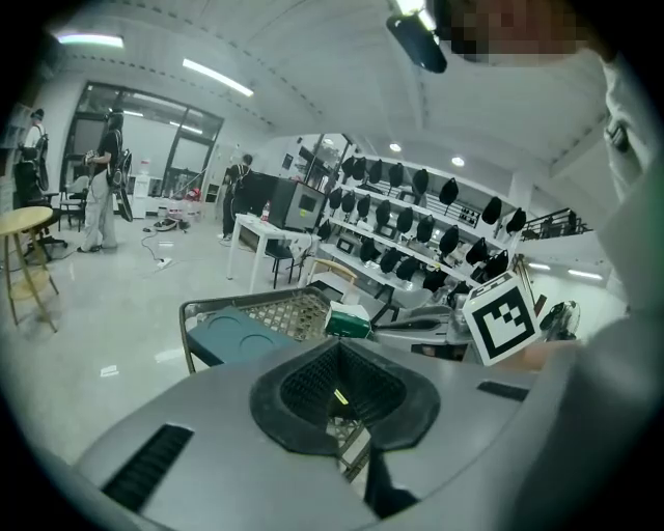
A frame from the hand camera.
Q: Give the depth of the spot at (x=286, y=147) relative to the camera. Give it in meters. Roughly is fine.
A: Roughly 3.84m from the viewpoint.
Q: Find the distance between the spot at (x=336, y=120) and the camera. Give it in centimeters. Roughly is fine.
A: 226cm.
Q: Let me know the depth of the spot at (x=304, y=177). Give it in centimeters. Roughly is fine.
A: I'd estimate 509cm.
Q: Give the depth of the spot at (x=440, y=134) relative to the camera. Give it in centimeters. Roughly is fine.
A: The spot at (x=440, y=134) sits about 158cm away.
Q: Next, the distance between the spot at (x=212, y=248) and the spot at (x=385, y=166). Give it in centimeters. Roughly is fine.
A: Estimated: 266cm.
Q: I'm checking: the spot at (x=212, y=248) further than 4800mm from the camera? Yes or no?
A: No.
